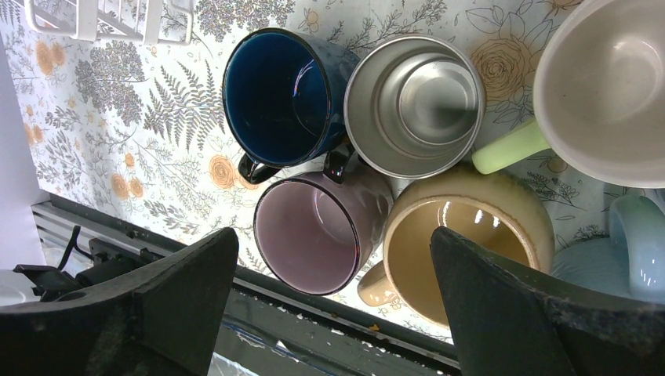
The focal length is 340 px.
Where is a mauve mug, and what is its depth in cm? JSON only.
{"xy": [319, 217], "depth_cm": 31.3}
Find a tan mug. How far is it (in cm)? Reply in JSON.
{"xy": [485, 205], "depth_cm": 17.4}
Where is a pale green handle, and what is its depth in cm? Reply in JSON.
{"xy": [522, 141], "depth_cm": 16.1}
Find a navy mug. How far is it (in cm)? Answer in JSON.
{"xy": [289, 70], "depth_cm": 27.9}
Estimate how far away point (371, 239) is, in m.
0.239
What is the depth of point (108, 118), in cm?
46.0
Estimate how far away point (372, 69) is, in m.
0.207
